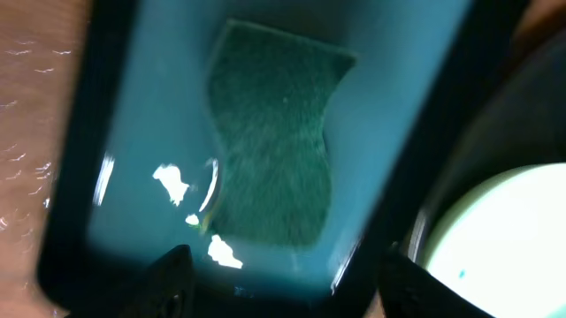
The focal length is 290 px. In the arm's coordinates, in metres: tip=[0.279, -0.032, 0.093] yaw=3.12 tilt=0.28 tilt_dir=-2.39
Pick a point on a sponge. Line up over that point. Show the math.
Sponge: at (275, 168)
Spot straight below the gripper: (255, 176)
Gap right in the picture ≈ 0.012 m
Gap up in the picture ≈ 0.005 m
Picture right, in the arm's axes = (cos(yaw), sin(yaw)) = (cos(3.12), sin(3.12)) = (-1.000, 0.022)
Picture up, in the arm's axes = (-sin(yaw), cos(yaw)) = (-0.022, -1.000)
Move = gap right * picture right + gap up * picture up = 0.012 * (-1.000, 0.022) + 0.005 * (-0.022, -1.000) = (-0.012, -0.005) m
Goal = tip + move = (0.279, -0.032) + (-0.012, -0.005) = (0.267, -0.037) m
Distance to move = sqrt((-0.012)^2 + (-0.005)^2) = 0.013 m
Already lined up (within 0.02 m)? 0.013 < 0.02, so yes
